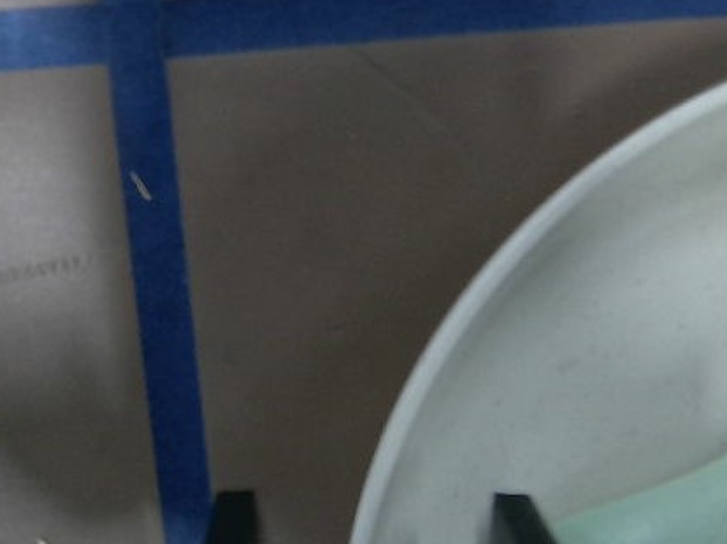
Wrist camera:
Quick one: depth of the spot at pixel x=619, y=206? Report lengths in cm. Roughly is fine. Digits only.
17
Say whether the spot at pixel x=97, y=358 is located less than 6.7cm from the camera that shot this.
no
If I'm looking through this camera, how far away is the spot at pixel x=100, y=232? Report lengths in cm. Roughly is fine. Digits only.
15
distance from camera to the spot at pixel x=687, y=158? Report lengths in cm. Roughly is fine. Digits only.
17
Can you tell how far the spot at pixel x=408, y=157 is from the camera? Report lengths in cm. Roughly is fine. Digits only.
16
